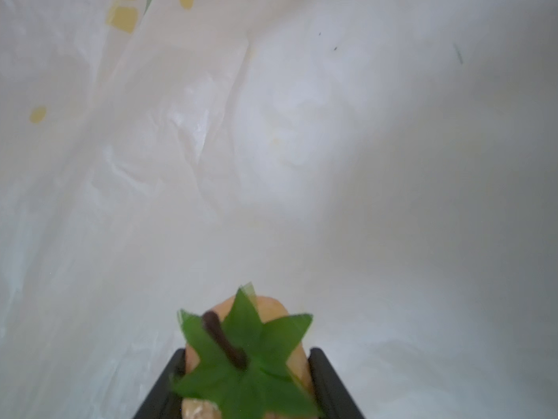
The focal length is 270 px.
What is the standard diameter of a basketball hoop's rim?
The standard diameter of a basketball hoop's rim is 18 inches, or approximately 46 centimetres.
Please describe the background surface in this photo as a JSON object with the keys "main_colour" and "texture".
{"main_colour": "white", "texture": "wrinkled"}
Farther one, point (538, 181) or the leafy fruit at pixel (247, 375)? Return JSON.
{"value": "point (538, 181)"}
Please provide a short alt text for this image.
Gripper holding a leafy-topped artificial fruit
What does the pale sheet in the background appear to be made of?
It appears to be made of thin plastic film.
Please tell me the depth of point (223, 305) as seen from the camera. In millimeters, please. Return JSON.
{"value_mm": 91}
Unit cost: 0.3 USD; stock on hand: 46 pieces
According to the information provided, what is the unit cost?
The unit cost is 0.3 USD.
